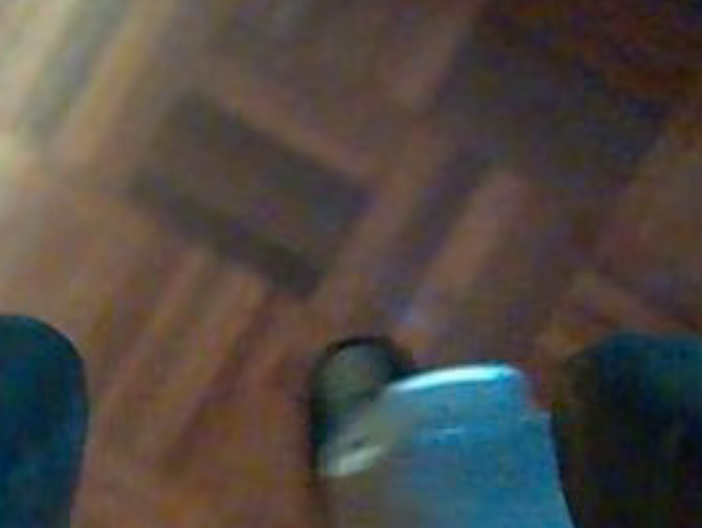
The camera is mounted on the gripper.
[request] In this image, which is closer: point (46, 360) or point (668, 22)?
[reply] point (46, 360)
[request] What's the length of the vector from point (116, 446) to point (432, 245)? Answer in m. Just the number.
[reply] 0.226
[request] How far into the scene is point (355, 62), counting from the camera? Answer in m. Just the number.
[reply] 0.649
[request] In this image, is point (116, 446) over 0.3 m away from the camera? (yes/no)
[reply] Yes
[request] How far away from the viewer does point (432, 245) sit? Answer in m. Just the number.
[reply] 0.657
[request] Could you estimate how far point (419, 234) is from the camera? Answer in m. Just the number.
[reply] 0.656
